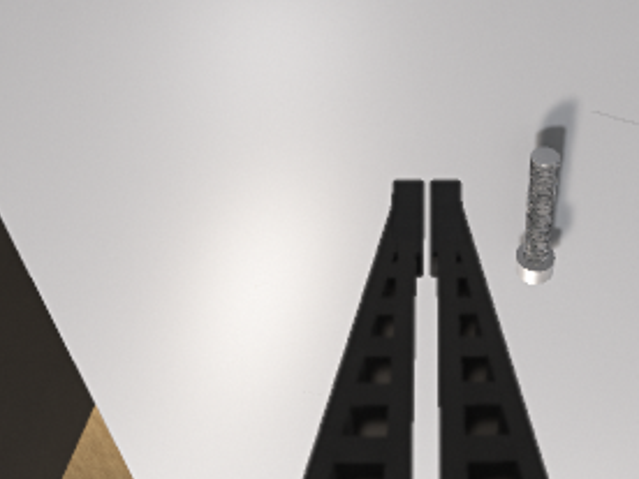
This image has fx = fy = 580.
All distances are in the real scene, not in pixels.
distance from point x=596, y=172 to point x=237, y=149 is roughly 13 cm
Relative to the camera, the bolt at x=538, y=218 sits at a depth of 20 cm.
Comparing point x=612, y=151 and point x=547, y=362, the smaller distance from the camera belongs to point x=612, y=151.
